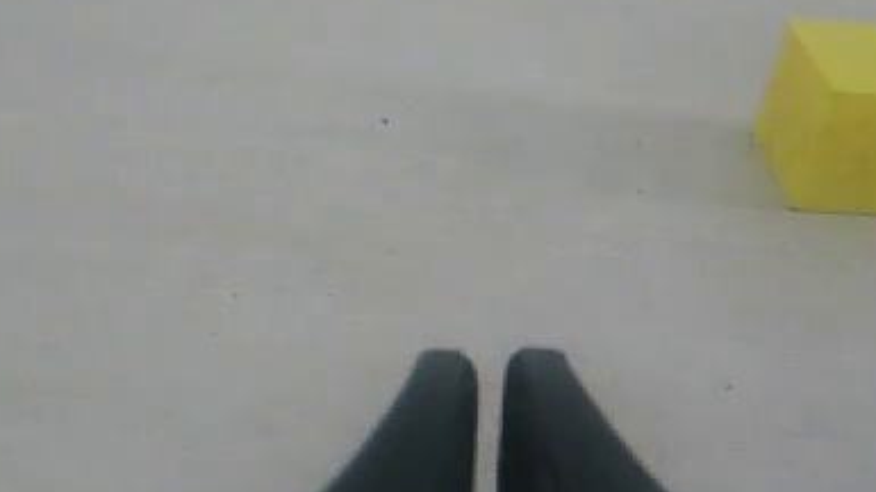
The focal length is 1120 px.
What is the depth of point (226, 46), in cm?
53.0
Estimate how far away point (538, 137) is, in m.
0.500
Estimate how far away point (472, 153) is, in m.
0.482
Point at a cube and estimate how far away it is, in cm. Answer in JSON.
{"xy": [865, 110], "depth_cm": 45.0}
